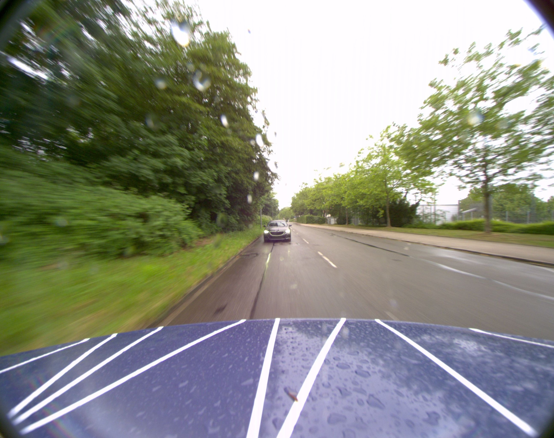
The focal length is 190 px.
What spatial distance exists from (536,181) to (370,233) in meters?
10.7

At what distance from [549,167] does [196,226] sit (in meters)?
21.3

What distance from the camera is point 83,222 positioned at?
179 inches

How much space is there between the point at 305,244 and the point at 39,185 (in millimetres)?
10707

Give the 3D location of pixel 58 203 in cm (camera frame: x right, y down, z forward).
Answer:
(-546, -44, 483)

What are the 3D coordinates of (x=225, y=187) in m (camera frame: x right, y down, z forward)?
(-3.20, -2.06, 11.88)

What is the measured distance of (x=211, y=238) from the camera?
12.5 metres

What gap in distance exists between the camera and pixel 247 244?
1151 cm

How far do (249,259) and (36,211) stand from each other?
19.6ft

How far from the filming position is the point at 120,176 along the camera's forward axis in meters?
7.34

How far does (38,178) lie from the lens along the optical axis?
5398 millimetres

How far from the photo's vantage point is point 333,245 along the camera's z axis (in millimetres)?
11854

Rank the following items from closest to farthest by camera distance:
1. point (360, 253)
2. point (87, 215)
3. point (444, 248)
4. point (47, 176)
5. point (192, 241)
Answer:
point (87, 215)
point (47, 176)
point (192, 241)
point (360, 253)
point (444, 248)

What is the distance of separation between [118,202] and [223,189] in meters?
5.60

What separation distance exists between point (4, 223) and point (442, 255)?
14.1 m

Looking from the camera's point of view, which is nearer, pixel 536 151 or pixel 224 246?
pixel 224 246

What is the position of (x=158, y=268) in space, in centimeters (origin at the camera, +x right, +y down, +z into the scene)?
(-327, 129, 533)

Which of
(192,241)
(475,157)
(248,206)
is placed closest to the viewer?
(192,241)

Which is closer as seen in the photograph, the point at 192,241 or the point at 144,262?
the point at 144,262

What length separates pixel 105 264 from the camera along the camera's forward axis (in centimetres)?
491

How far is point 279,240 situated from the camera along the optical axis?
1248 centimetres

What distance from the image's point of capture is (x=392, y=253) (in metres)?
9.16

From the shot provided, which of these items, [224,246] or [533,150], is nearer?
[224,246]
